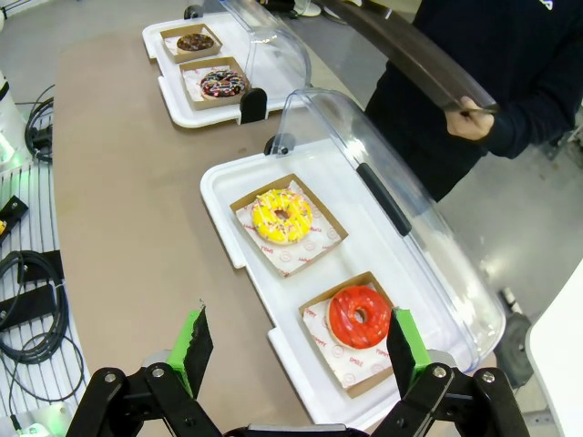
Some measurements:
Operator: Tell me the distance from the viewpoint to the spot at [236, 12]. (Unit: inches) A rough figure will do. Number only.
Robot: 21
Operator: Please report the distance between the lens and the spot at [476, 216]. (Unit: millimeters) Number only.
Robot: 1871
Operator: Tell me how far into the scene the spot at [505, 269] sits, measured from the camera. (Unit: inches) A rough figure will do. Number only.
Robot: 67
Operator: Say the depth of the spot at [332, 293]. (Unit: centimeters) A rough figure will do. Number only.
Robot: 47
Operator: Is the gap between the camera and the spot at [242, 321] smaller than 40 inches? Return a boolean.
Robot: True
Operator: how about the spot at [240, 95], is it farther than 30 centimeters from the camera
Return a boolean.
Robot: True
